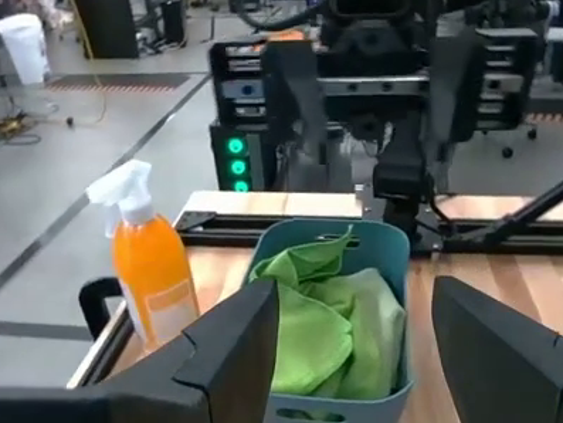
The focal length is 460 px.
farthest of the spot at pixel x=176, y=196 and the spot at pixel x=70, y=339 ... spot at pixel x=176, y=196
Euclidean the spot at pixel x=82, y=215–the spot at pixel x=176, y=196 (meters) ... 0.53
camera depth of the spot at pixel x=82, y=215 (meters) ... 2.71
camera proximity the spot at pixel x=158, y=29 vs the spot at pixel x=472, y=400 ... spot at pixel x=472, y=400
